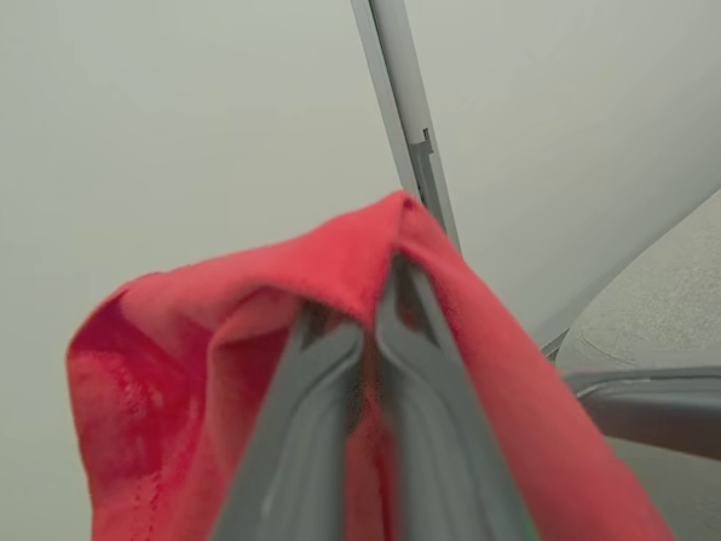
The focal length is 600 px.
Distance of the red fabric seen at <140, 404> from the lens? Use cm.

15.0 cm

Along the viewing direction, how far away is pixel <690, 166>? Use cm.

118.5 cm

What's the z-distance of pixel <543, 171> from the camera? Use cm.

91.7 cm

Checking: how far is pixel <34, 473> from my camera right now? Use cm.

56.1 cm

